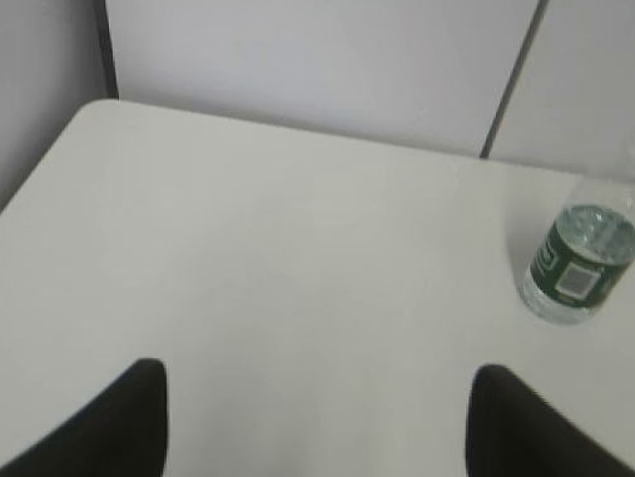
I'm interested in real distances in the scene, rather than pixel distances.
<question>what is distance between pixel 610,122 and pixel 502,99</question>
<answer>10.0 cm</answer>
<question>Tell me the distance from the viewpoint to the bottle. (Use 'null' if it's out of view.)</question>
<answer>44.0 cm</answer>
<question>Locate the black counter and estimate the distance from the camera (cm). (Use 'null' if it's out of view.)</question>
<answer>null</answer>
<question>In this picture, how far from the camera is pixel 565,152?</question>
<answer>61.1 cm</answer>
